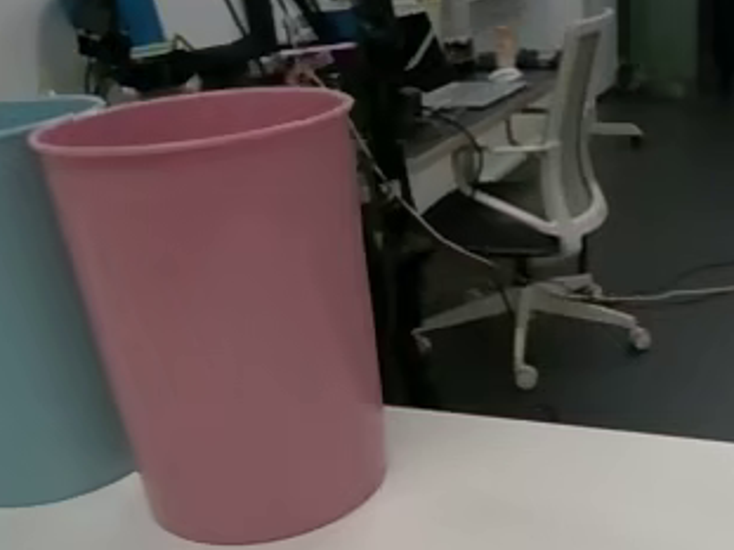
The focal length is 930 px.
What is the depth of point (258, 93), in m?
0.552
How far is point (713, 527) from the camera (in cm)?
49.8
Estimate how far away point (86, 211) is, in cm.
43.7
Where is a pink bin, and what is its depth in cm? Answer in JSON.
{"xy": [227, 296], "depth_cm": 44.8}
